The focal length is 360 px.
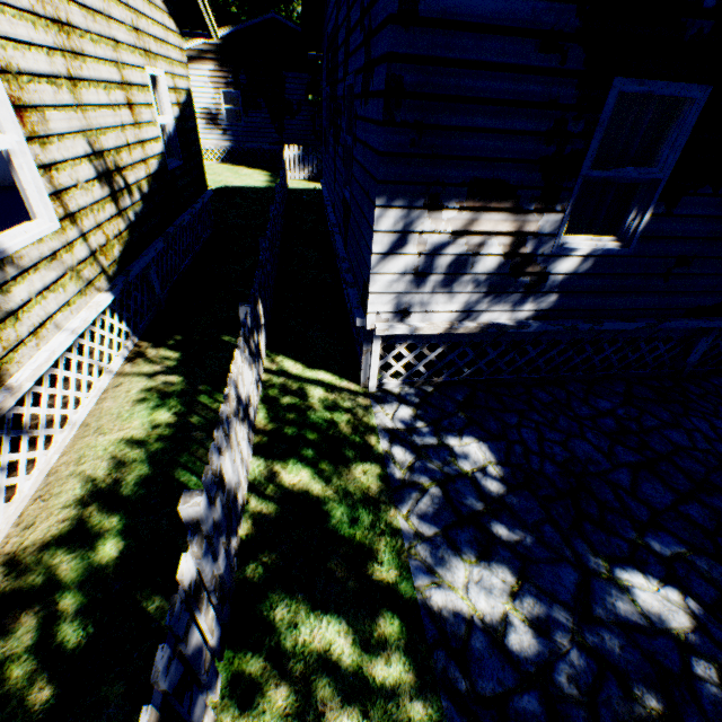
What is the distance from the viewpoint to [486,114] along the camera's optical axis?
10.7 ft

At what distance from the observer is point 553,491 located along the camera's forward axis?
3.84 m

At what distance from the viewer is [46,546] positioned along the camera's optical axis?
3.09 m

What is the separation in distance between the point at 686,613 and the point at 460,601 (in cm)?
185

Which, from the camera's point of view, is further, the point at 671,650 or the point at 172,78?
the point at 172,78

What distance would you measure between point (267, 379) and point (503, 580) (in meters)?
3.62

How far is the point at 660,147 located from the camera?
3.91m

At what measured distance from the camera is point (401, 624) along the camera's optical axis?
9.09 ft

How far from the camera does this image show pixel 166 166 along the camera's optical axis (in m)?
6.98

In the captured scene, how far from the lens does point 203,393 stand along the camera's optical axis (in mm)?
4789

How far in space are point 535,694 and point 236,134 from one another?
81.3 ft

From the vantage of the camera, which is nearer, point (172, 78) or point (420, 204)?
point (420, 204)

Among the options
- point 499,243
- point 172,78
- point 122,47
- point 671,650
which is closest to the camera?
point 671,650

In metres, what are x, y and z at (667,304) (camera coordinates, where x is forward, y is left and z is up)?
(4.83, -4.10, 0.76)

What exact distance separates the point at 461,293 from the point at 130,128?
5644 mm

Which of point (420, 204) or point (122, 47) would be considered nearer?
point (420, 204)

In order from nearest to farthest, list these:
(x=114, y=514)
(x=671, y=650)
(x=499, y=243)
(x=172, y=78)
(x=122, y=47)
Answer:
(x=671, y=650), (x=114, y=514), (x=499, y=243), (x=122, y=47), (x=172, y=78)

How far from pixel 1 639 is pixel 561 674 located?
13.1 ft

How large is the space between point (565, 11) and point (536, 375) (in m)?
4.02

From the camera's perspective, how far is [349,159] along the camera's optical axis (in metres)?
6.00

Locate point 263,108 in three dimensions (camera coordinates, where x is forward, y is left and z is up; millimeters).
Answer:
(19859, 5368, 13871)

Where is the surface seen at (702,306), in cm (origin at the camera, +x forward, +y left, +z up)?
(493, -466, 75)

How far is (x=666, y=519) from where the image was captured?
143 inches
